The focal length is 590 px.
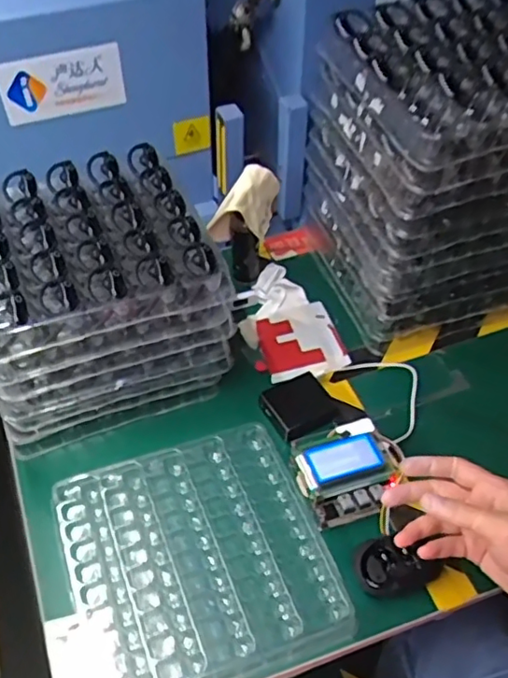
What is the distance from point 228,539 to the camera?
0.59m

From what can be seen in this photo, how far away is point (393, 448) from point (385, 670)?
53.7 cm

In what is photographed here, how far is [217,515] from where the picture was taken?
612 mm

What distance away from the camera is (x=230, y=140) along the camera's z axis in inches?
37.04

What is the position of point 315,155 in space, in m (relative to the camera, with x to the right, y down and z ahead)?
(0.078, -0.233, 0.836)

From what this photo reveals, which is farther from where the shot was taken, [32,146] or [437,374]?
[32,146]

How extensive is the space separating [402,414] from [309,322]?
19.0cm

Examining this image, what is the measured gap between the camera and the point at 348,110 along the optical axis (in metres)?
0.72

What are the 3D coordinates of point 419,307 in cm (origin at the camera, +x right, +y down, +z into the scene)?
(20.8, -3.5, 77.8)

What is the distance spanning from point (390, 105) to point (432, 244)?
149 millimetres

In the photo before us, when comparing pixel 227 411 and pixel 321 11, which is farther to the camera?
pixel 321 11

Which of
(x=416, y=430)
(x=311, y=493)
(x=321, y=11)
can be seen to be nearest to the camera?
(x=311, y=493)

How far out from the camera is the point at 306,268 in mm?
914

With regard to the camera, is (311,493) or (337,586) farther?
(311,493)

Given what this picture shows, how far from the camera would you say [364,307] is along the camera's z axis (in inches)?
31.75

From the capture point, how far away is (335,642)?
53.9 centimetres

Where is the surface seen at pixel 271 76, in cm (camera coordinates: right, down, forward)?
(2.5, -40.4, 102.4)

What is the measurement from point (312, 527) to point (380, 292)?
30.2 cm

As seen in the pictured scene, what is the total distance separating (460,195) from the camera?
65.6cm

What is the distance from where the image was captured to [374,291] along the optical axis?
760 millimetres

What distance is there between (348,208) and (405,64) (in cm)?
16.2

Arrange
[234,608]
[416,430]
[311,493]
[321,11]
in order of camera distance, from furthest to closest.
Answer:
[321,11] → [416,430] → [311,493] → [234,608]

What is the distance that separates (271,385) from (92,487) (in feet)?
0.82
